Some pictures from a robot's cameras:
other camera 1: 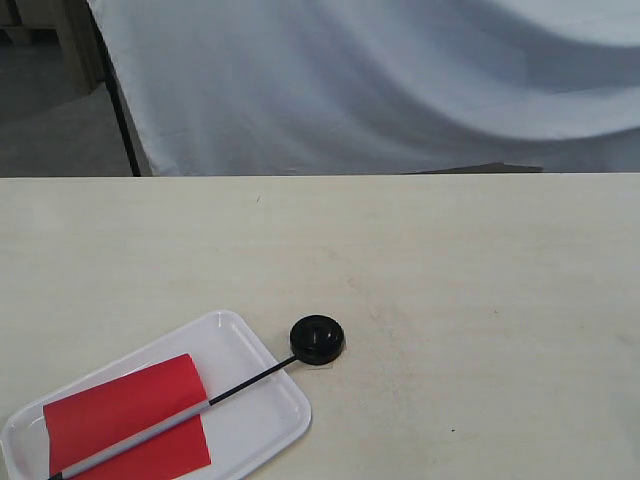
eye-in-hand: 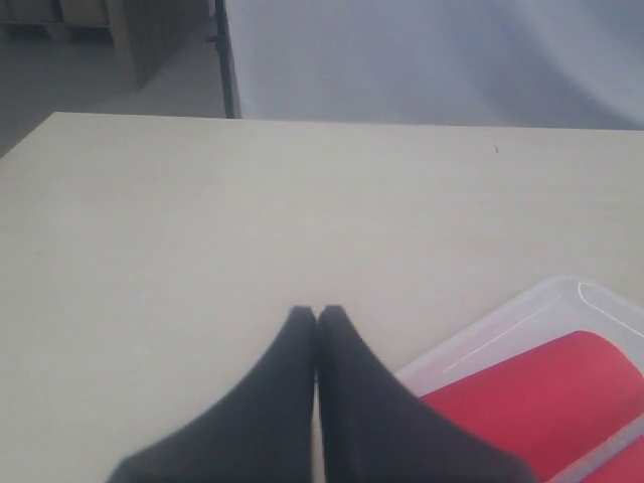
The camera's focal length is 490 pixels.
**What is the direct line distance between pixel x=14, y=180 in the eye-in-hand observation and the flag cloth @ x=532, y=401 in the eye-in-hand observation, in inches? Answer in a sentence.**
The distance is about 20.5in.

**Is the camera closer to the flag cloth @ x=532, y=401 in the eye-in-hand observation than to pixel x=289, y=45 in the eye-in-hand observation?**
yes

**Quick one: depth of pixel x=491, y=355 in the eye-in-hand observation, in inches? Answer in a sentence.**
I'd say 13.4in.

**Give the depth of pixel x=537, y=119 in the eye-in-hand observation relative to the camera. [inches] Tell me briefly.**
About 40.3in from the camera.

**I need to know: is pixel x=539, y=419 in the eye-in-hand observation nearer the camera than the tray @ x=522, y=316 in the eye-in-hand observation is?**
yes

